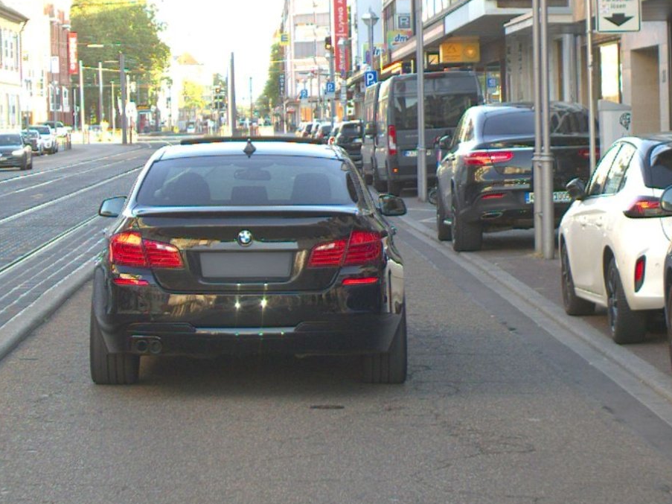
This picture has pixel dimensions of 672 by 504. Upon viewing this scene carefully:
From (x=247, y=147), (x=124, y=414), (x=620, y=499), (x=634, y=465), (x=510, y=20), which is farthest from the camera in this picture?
(x=510, y=20)

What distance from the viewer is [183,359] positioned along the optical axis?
14.5 m

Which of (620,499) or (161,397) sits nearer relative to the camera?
(620,499)

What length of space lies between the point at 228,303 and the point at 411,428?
4.41ft

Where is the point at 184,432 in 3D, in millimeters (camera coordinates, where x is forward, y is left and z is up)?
(12976, 769, -907)

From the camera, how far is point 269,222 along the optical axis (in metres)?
14.0

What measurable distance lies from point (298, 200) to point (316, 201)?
0.64 ft

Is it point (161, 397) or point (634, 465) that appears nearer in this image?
point (634, 465)

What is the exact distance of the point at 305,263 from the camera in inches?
550

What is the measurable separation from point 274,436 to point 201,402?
60.3 inches

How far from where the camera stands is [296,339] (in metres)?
14.0

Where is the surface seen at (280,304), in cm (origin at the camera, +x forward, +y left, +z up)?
(1396, 30, -28)

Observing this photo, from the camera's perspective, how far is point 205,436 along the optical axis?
12.9 meters

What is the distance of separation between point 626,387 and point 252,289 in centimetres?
264

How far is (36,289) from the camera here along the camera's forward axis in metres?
22.8

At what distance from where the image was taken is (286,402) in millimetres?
14397

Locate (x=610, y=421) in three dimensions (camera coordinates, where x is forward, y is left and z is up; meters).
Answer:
(13.73, -1.47, -0.90)

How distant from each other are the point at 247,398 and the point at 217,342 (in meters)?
0.86

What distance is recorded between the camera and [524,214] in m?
29.1

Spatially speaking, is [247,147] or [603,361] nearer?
[247,147]

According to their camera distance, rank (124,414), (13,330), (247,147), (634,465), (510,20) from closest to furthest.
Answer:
(634,465)
(124,414)
(247,147)
(13,330)
(510,20)

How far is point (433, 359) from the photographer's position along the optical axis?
16.9 meters

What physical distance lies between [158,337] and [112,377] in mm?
884
